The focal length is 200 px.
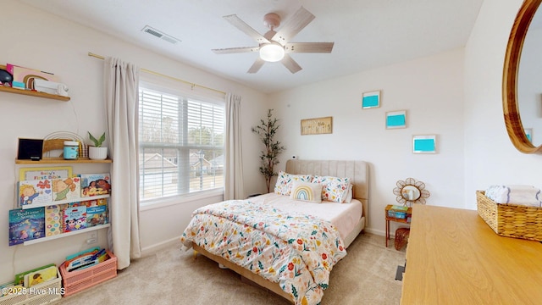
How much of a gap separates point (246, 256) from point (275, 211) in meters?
0.60

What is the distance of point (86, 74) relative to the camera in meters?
2.15

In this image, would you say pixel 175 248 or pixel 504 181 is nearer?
pixel 504 181

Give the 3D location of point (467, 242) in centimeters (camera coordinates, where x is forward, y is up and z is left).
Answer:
(80, -36, -78)

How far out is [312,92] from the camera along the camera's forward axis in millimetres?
3838

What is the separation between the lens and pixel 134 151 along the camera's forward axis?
238 centimetres

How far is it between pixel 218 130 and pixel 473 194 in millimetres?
3429

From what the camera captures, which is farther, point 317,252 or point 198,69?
point 198,69

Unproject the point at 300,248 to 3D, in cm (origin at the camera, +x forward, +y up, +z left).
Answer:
(161, -77, -23)

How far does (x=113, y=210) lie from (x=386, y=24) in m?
3.53

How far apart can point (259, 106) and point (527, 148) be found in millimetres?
3733

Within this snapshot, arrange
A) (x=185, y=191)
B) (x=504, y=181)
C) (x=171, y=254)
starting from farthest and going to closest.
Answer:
1. (x=185, y=191)
2. (x=171, y=254)
3. (x=504, y=181)

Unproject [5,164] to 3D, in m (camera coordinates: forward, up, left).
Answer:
(1.74, -0.11, 2.30)

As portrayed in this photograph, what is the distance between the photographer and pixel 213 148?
3.45 m

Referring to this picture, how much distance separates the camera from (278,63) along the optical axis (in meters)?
2.94

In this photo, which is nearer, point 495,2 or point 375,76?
point 495,2

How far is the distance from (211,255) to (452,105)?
349 cm

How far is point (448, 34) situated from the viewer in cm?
224

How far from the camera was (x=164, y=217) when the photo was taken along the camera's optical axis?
2797 mm

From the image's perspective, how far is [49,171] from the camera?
193 centimetres

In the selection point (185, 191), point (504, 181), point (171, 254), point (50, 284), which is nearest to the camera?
point (504, 181)

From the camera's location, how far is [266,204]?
2.80 meters

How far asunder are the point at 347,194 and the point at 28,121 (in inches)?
145
